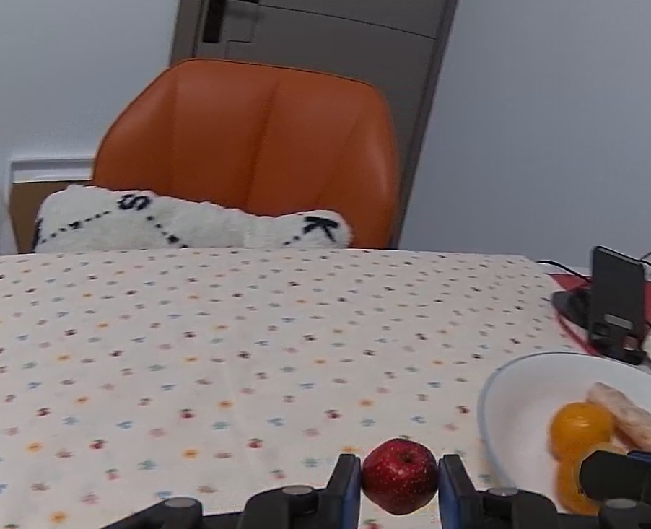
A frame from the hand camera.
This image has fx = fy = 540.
Q1. Distance of pixel 22,519 from the lens? (in centimeters)
A1. 20.5 centimetres.

Q2. What margin of depth does pixel 156,271 have over pixel 337,451? (in centimeters)
A2. 16.9 centimetres.

Q3. Which lies at a shorter distance from the camera: pixel 423,37 or pixel 426,527?
A3. Pixel 426,527.

Q4. Would you say pixel 377,346 sits under 60 centimetres away from the camera? True or false?
A4. True.

Q5. Would pixel 125,148 be more than 40 centimetres from the camera in this shot? True or false?
A5. True.

